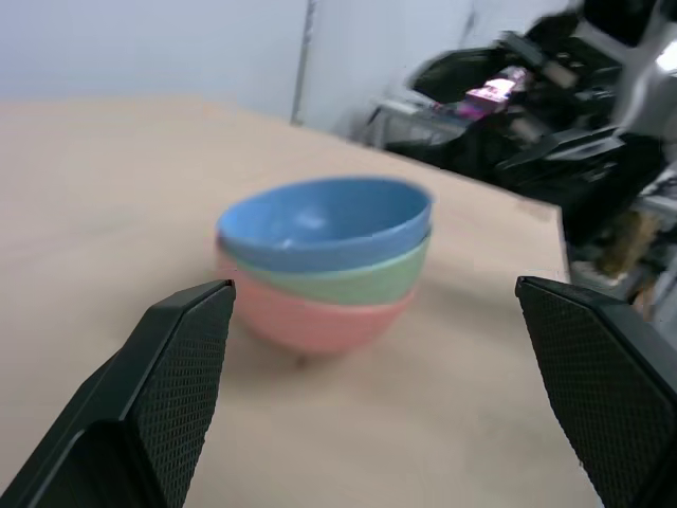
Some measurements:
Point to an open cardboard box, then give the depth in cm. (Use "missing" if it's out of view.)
missing
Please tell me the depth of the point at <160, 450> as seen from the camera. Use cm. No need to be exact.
~6 centimetres.
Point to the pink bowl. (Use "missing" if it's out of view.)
<308, 316>
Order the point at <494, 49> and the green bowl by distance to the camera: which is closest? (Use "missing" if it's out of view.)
The green bowl.
